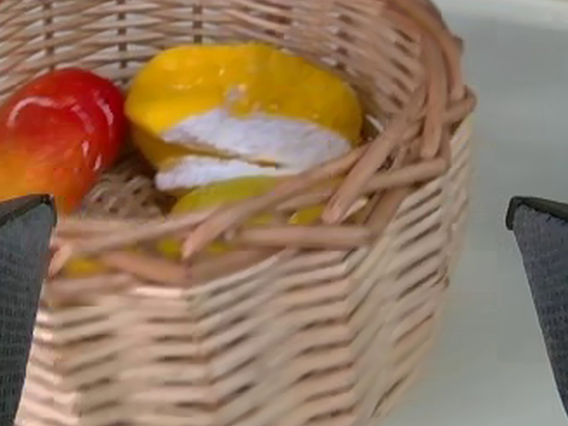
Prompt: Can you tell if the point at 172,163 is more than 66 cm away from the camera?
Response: No.

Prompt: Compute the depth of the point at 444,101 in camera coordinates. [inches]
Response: 7.1 in.

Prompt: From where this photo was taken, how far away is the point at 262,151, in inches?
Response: 10.3 in.

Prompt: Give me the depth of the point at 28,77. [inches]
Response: 11.1 in.

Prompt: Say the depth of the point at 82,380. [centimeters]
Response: 16.2 cm.

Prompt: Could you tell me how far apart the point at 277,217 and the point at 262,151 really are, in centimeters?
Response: 11.0 cm.

